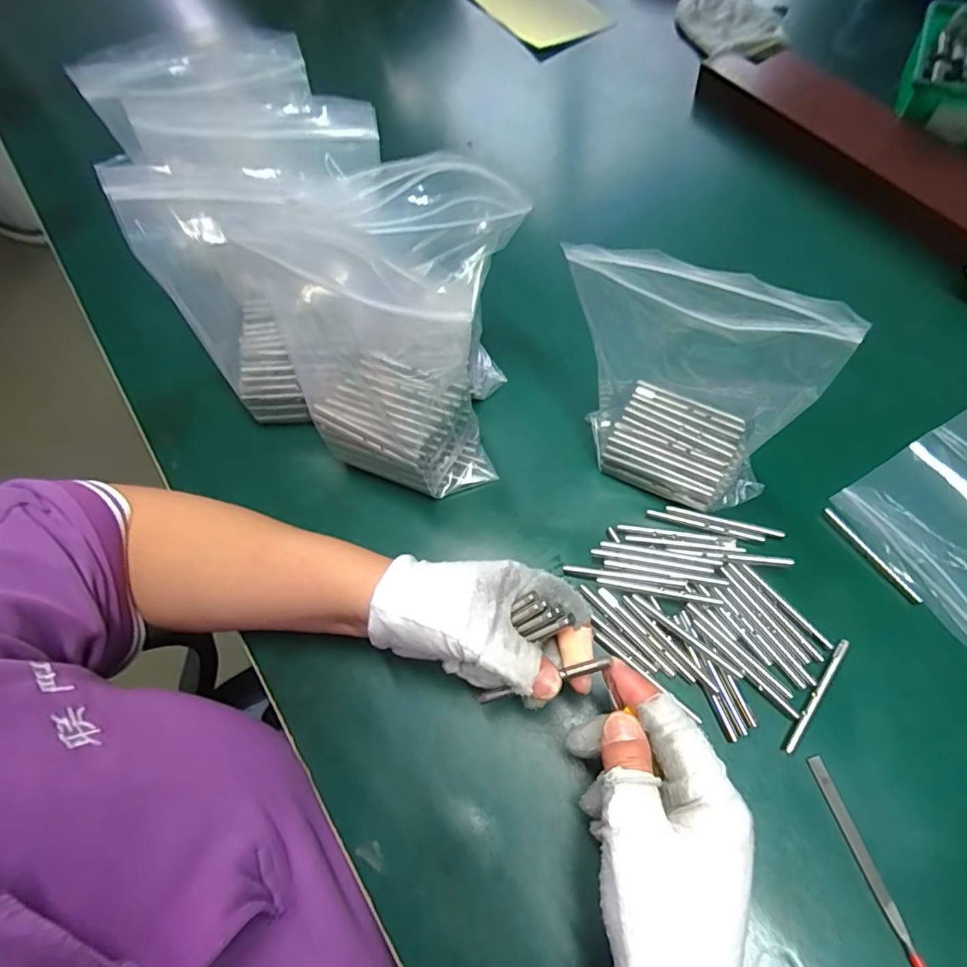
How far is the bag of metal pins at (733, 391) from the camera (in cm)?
30.7
